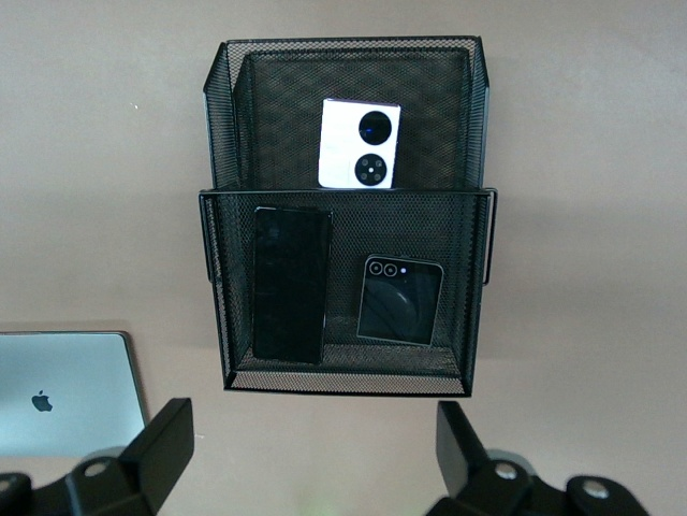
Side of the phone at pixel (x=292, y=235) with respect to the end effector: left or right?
left
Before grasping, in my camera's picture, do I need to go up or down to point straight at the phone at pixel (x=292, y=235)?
up
